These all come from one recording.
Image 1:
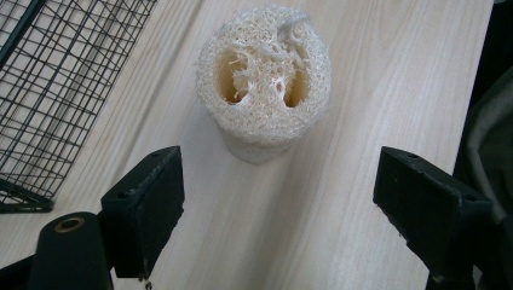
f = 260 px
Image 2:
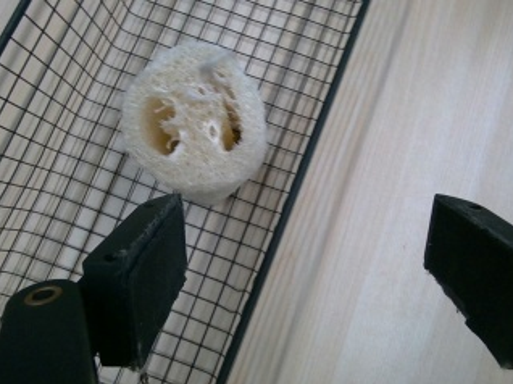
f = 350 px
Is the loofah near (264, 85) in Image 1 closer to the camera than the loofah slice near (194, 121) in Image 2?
Yes
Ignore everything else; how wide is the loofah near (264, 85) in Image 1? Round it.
2 inches
